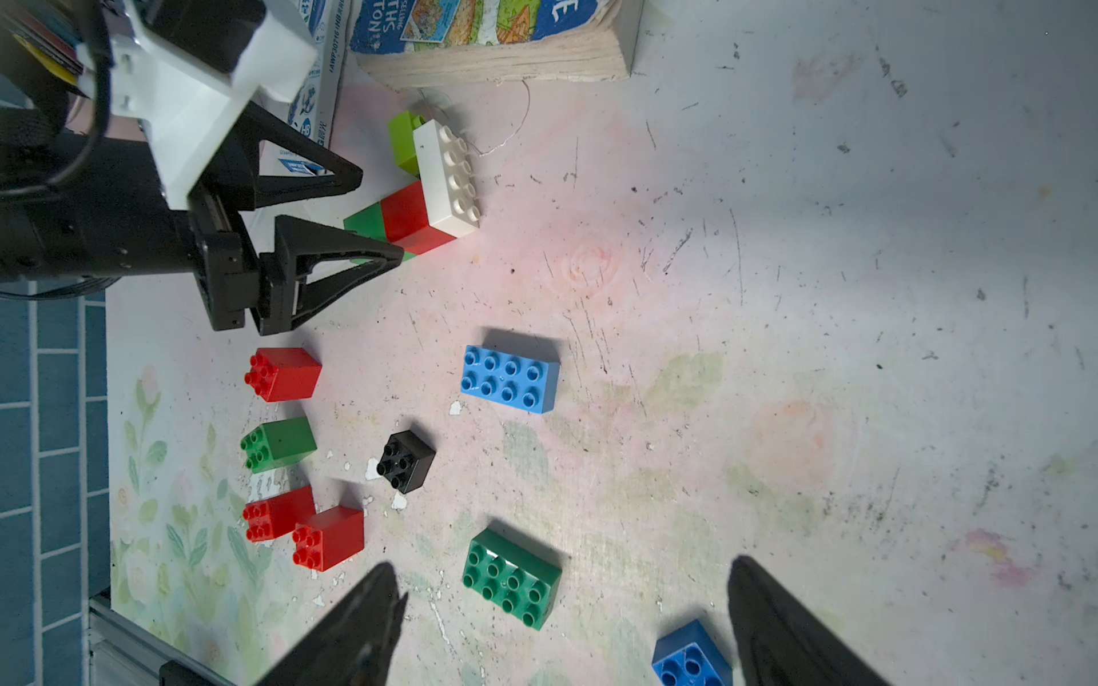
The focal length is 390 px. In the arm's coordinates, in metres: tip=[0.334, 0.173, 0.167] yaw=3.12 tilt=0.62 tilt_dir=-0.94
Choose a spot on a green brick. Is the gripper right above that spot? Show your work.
Green brick: pixel (520, 587)
Going straight down, the gripper lands at: (657, 447)
Gap right in the picture ≈ -0.084 m
Gap up in the picture ≈ -0.090 m
Picture right, in the arm's axes = (cos(yaw), sin(yaw)) = (cos(3.12), sin(3.12)) = (-1.000, 0.022)
Picture up, in the arm's axes = (-sin(yaw), cos(yaw)) = (-0.022, -1.000)
Move = gap right × picture right + gap up × picture up = -0.084 × (-1.000, 0.022) + (-0.090) × (-0.022, -1.000) = (0.086, 0.088) m
Target = tip + move = (0.334, 0.173) + (0.086, 0.088) = (0.420, 0.261) m
Length of the move = √(0.086² + 0.088²) = 0.123 m
Lined up (within 0.02 m)? 0.123 ≥ 0.02, so no
